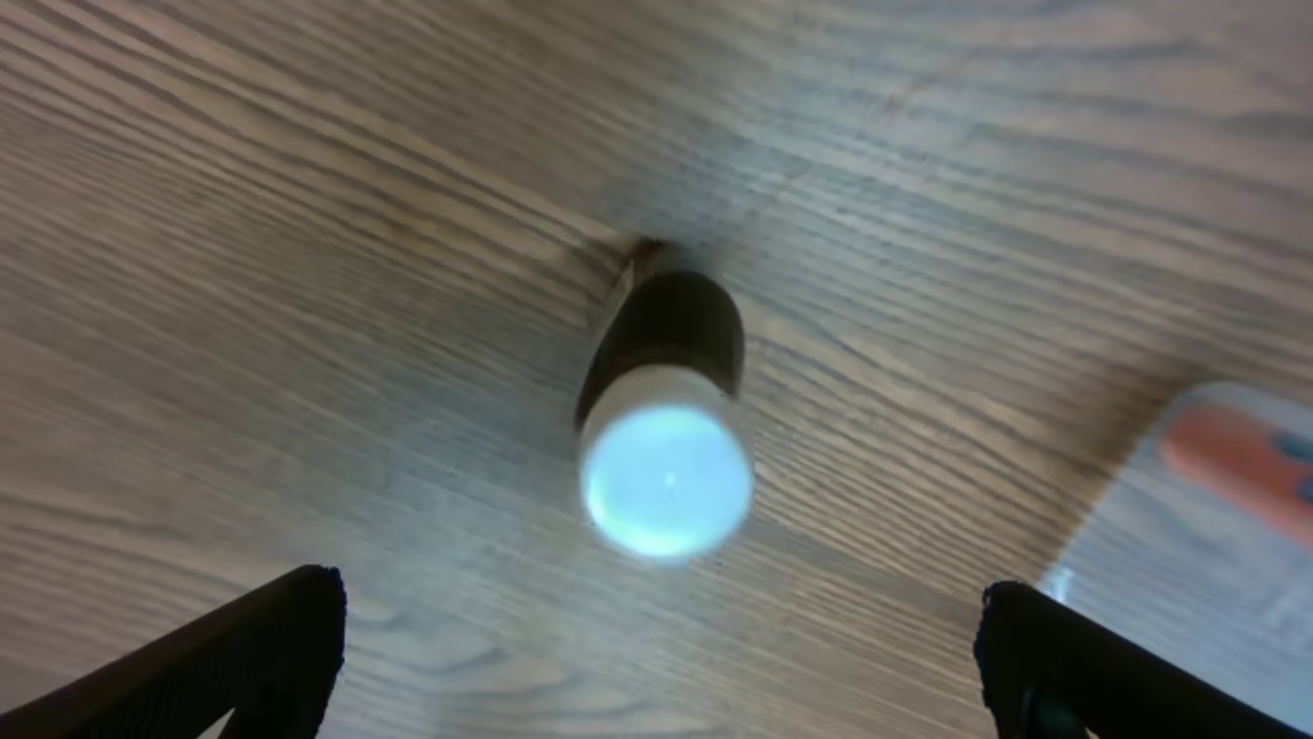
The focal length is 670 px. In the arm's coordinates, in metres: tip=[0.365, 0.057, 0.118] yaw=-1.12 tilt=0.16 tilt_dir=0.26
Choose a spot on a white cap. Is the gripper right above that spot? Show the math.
White cap: at (663, 423)
Where the gripper would land: (649, 545)
Error right in the picture ≈ 0.002 m
Error up in the picture ≈ 0.021 m
Picture right, in the arm's axes = (cos(yaw), sin(yaw)) = (cos(-1.12), sin(-1.12)) = (0.436, -0.900)
Picture up, in the arm's axes = (-sin(yaw), cos(yaw)) = (0.900, 0.436)
Move = error right × picture right + error up × picture up = 0.002 × (0.436, -0.900) + 0.021 × (0.900, 0.436) = (0.020, 0.007) m
Target = tip + move = (0.365, 0.057) + (0.020, 0.007) = (0.385, 0.064) m
Length of the move = √(0.020² + 0.007²) = 0.021 m
Lined up (within 0.02 m)? 0.021 ≥ 0.02, so no
